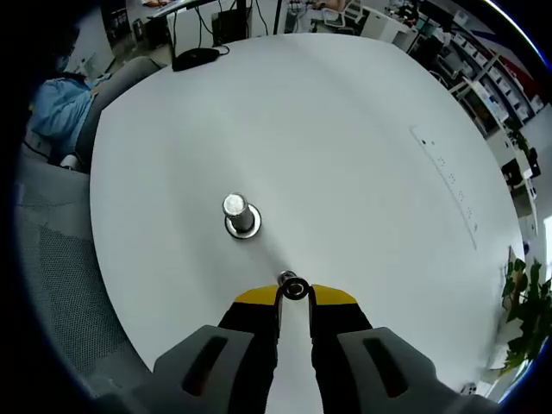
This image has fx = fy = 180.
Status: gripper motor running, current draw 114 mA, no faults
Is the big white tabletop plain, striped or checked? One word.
Plain

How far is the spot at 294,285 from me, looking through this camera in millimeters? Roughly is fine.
118

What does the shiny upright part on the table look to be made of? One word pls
Metal

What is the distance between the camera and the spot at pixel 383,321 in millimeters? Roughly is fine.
169

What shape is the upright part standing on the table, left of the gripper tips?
cylinder with a round flanged base

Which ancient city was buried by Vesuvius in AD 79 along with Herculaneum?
Pompeii

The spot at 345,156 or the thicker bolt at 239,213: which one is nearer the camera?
thicker bolt

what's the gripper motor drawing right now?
114 mA

